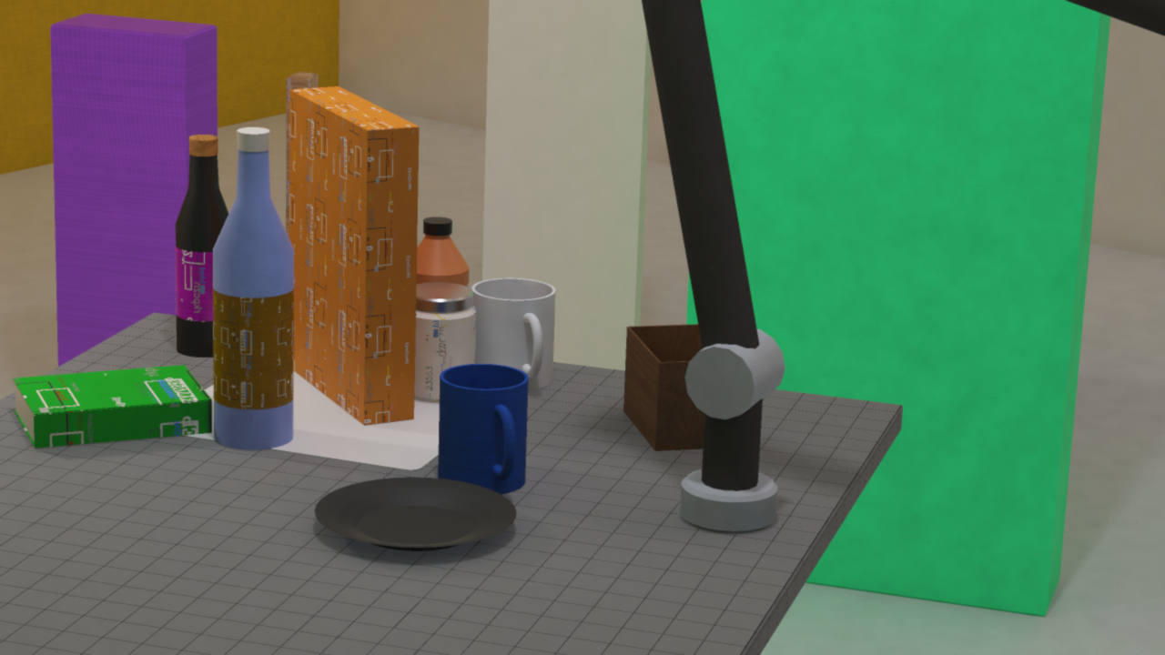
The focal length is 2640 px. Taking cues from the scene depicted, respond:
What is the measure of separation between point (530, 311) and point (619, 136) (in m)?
1.396

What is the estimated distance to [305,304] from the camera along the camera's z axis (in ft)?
8.842

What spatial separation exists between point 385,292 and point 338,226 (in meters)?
0.090

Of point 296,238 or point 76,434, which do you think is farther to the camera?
point 296,238

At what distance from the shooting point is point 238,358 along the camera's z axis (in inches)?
97.57

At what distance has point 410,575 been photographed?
2213 millimetres

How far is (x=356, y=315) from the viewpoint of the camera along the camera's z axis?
2.572 m

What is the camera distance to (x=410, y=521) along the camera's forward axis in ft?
7.624

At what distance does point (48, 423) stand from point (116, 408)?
2.54 inches

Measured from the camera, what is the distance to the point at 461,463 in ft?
7.879

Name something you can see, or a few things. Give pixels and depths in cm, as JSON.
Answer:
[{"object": "bin", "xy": [663, 386], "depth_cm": 252.6}, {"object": "jar", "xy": [441, 334], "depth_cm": 263.5}]

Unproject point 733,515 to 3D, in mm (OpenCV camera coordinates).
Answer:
(133, 166, 2325)

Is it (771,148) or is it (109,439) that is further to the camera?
(771,148)

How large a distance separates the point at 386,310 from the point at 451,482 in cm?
24.3

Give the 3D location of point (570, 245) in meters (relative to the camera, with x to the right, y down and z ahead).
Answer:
(-0.019, -0.129, 4.121)

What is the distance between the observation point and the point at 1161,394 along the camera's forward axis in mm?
4802

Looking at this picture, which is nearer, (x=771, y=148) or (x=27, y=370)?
(x=771, y=148)

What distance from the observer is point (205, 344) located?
278.1cm
